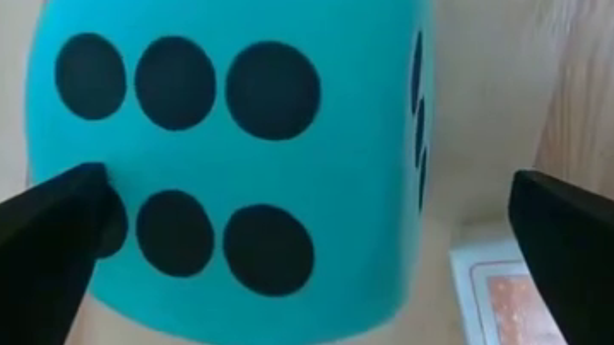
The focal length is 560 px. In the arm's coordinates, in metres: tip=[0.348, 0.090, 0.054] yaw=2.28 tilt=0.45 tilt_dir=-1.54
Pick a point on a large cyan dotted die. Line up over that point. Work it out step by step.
Large cyan dotted die: pixel (230, 77)
Where the gripper would land: (311, 189)
Error right in the image ≈ -0.011 m
Error up in the image ≈ 0.023 m
Image right, in the arm's axes = (cos(yaw), sin(yaw)) = (cos(2.28), sin(2.28)) = (-0.651, 0.759)
Image up, in the arm's axes = (-sin(yaw), cos(yaw)) = (-0.759, -0.651)
Move = error right × image right + error up × image up = -0.011 × (-0.651, 0.759) + 0.023 × (-0.759, -0.651) = (-0.010, -0.023) m
New position = tip + move = (0.348, 0.090) + (-0.010, -0.023) = (0.338, 0.067) m
Distance to move = √((-0.010)² + (-0.023)²) = 0.025 m
Lined up already (within 0.02 m)? 0.025 ≥ 0.02, so no
